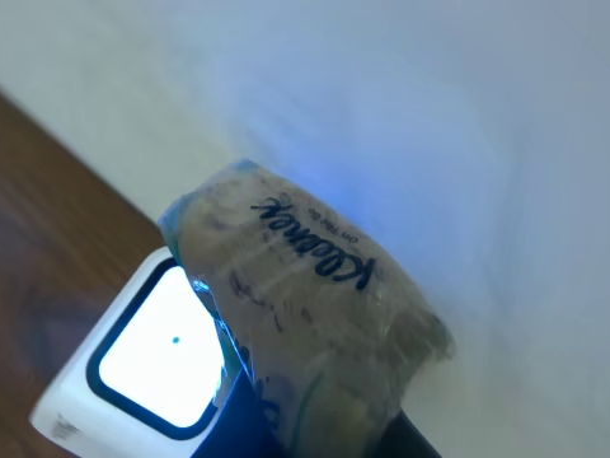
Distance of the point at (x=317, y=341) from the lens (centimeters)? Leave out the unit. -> 7.3
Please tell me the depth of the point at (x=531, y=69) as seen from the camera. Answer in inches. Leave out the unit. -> 6.4
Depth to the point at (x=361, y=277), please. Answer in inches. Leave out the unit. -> 3.3
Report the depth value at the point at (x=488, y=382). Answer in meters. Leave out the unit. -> 0.279
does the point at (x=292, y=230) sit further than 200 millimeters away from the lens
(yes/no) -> No
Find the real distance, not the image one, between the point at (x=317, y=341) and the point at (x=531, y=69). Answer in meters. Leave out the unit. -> 0.150
